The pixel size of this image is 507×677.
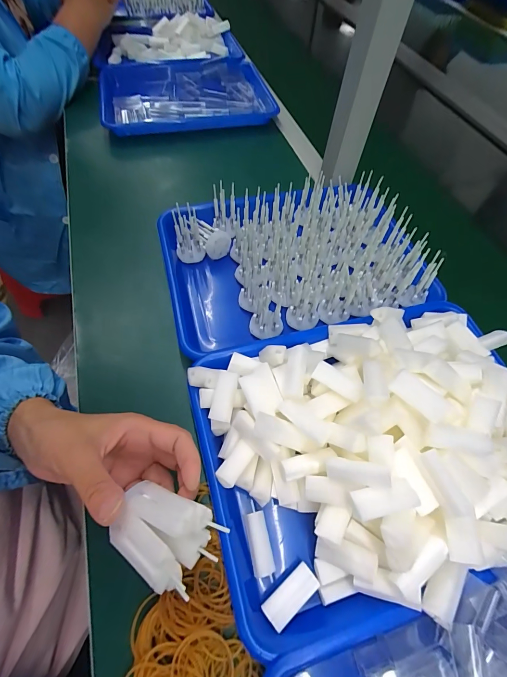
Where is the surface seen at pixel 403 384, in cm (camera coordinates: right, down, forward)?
(11.8, 3.7, 25.2)

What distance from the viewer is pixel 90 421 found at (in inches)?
9.91

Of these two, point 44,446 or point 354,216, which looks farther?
point 354,216

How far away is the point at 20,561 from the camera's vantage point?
0.266 meters

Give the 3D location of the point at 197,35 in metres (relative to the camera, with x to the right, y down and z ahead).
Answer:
(-0.150, -0.812, 0.859)

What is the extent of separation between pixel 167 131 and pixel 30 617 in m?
0.733

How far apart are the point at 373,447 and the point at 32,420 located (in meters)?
0.262

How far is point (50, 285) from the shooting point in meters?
1.064

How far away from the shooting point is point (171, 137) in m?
0.615

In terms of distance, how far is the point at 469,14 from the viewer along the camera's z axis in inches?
50.84

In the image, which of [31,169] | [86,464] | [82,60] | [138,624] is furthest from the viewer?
[31,169]

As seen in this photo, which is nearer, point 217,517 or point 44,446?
point 44,446

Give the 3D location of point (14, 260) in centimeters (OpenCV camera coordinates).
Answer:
(-71.6, -23.3, 96.0)

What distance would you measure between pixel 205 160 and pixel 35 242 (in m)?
0.612

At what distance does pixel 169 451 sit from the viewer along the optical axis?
9.86 inches

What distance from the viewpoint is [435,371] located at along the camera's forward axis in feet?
0.859

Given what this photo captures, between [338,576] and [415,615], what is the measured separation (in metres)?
0.057

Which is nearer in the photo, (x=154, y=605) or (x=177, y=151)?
(x=154, y=605)

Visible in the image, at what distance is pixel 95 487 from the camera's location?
0.675 feet

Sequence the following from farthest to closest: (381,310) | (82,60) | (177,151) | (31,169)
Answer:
(31,169)
(82,60)
(177,151)
(381,310)

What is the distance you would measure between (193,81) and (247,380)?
29.00 inches

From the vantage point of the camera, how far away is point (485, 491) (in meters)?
0.254

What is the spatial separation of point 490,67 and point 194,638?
1.905 metres
